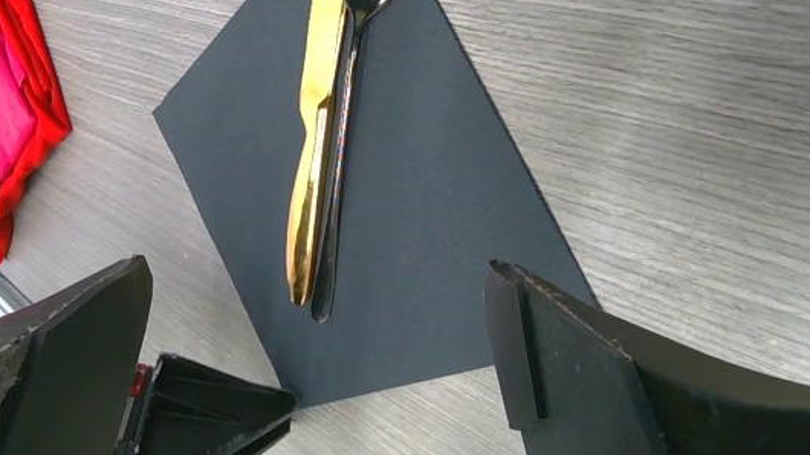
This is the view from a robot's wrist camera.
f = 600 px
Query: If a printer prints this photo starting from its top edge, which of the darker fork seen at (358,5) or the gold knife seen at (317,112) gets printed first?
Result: The darker fork.
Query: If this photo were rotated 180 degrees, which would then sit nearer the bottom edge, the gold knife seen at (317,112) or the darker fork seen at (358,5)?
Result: The darker fork.
